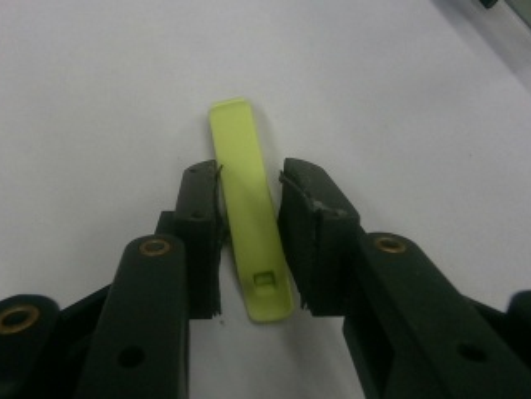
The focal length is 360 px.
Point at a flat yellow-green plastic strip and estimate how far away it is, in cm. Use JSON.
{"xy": [238, 132], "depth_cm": 10.6}
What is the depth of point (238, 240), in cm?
9.7
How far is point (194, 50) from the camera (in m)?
0.126
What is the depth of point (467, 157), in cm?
10.9
